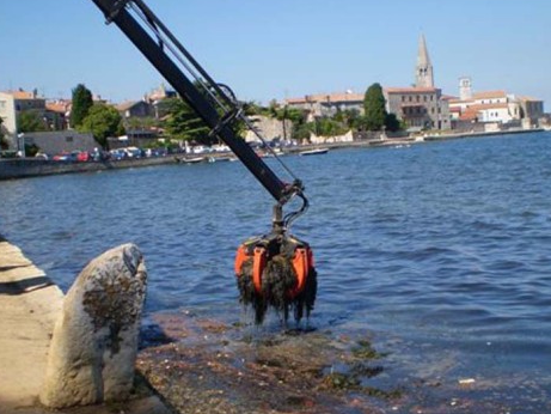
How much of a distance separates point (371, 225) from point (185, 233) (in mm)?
6136

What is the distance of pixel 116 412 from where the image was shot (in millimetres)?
6274

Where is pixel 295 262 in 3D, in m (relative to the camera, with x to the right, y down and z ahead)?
(0.27, 0.74, 11.36)

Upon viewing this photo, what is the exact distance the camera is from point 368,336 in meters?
11.5

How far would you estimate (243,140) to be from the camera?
12.8 metres

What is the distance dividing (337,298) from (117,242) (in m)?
12.9

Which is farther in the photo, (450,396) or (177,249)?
(177,249)

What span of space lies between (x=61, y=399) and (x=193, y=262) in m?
14.1

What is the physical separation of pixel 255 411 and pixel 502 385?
2.66 metres

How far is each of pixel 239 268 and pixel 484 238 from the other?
488 inches

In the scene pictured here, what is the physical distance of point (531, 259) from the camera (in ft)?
59.2

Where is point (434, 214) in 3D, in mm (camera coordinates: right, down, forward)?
(5604, 275, 30053)

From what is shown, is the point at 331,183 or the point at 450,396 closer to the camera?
the point at 450,396

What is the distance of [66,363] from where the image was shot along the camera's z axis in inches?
245

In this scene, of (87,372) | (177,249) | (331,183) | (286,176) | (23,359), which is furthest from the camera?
(286,176)

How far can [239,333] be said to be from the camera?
11.9 metres

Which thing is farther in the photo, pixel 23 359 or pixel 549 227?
pixel 549 227

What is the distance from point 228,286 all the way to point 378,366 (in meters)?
6.86

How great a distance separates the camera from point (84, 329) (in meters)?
6.21

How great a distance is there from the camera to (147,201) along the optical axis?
49.9 m

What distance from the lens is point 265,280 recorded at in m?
11.3

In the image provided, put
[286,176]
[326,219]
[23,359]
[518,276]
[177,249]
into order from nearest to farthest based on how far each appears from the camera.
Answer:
[23,359] → [518,276] → [177,249] → [326,219] → [286,176]

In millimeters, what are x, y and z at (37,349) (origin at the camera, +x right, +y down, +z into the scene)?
(-2259, 1357, 8124)
